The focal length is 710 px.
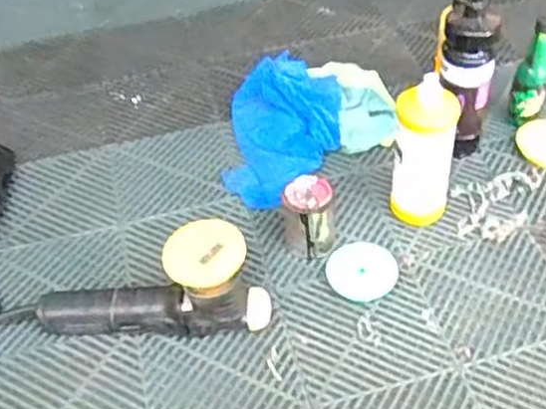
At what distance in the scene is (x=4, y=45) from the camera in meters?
1.479

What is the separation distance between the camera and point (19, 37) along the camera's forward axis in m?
1.492

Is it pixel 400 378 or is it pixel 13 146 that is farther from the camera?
pixel 13 146

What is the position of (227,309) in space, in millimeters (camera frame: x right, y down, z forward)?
(-59, 138, 921)

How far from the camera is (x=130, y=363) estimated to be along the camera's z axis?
93.5cm

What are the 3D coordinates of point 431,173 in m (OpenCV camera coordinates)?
(0.228, -0.044, 1.007)

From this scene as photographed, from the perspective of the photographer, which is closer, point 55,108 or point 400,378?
point 400,378

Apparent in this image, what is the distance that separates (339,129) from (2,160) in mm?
563

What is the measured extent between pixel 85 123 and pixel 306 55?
429 mm

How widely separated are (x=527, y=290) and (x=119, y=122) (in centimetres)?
75.3

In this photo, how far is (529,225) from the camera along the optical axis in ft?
3.407

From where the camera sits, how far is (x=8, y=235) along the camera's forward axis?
3.641 feet

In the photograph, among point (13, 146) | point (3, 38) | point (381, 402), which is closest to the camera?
point (381, 402)

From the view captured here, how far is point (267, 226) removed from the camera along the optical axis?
1.082 metres

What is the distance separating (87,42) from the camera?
1479 mm

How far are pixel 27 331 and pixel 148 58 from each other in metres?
0.651

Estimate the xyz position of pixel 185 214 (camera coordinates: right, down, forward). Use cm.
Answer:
(-13.6, 1.6, 112.8)

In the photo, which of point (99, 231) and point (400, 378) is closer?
point (400, 378)

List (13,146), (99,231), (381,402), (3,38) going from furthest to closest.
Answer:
(3,38) > (13,146) > (99,231) > (381,402)

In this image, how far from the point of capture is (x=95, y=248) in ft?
3.576

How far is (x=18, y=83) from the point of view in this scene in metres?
1.402

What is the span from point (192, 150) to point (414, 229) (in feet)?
1.319

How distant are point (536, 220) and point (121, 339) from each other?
2.061ft
